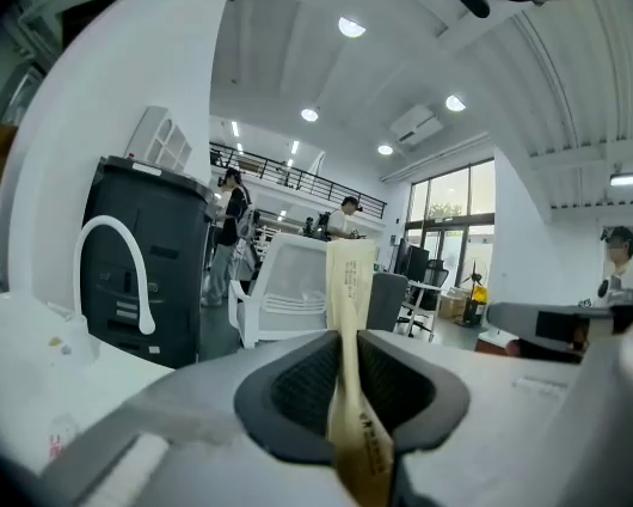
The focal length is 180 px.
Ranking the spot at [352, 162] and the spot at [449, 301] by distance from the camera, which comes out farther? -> the spot at [352, 162]
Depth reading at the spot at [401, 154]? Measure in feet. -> 16.4 feet
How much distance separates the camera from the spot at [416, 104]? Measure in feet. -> 10.3 feet
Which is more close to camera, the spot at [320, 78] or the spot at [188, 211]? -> the spot at [188, 211]
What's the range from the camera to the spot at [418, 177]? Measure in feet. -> 16.7 feet
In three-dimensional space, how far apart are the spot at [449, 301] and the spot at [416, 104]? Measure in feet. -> 15.6 feet
